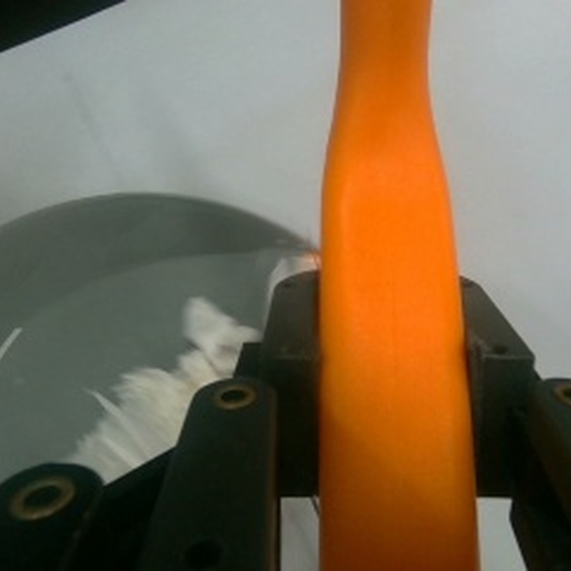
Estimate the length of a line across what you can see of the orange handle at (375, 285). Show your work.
Real span ≈ 2.3 cm
Edges: (323, 287), (458, 283)
Span in pixels = √((458 - 323)² + (287 - 283)²) = 135 px
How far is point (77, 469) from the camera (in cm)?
6.1
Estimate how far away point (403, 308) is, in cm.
8.3
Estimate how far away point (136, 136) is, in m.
0.28
